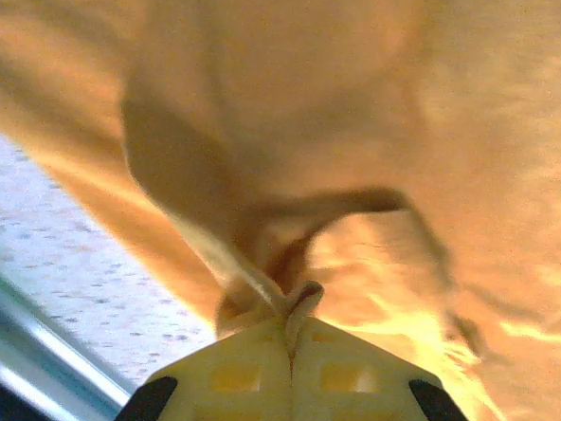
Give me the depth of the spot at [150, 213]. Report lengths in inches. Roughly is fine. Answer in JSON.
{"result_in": 6}
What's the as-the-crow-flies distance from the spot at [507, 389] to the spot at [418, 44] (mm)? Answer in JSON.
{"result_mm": 168}
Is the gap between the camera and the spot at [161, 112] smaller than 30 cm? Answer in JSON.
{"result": true}
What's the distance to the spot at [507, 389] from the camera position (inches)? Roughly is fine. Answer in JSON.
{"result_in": 7}
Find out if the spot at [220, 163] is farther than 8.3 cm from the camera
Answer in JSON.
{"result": true}
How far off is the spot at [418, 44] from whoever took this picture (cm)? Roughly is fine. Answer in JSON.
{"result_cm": 13}
